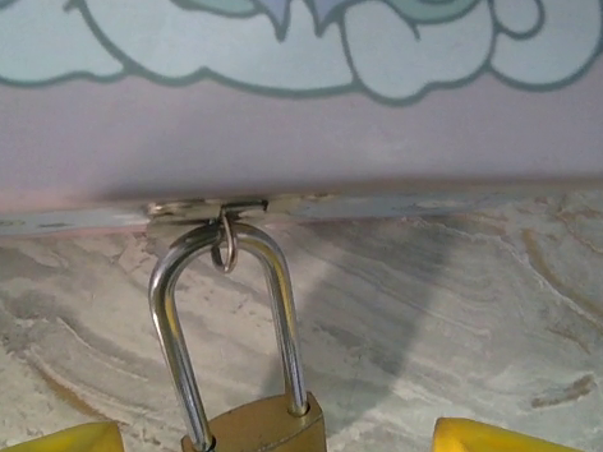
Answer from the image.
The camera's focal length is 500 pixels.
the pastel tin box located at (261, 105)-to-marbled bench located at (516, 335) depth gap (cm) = 10
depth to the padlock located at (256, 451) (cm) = 10
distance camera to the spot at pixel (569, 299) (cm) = 15
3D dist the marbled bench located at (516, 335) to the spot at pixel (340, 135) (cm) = 12
